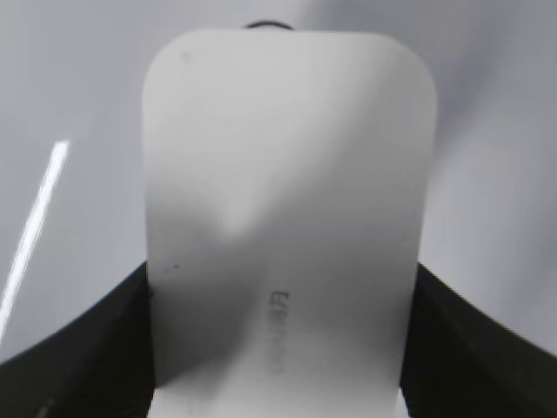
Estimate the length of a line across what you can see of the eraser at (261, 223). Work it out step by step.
Actual size ≈ 6.3 cm
Endpoints: (146, 223), (420, 223)
Size in pixels = 420 - 146 = 274 px
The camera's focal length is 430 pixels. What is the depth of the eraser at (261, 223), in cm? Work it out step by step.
Distance = focal length * actual size / size in pixels = 430 * 6.3 / 274 = 9.9 cm
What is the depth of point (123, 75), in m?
0.242
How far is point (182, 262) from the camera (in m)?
0.101
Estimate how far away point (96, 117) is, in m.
0.249
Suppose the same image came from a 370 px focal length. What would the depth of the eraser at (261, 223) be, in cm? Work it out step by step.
Distance = focal length * actual size / size in pixels = 370 * 6.3 / 274 = 8.5 cm
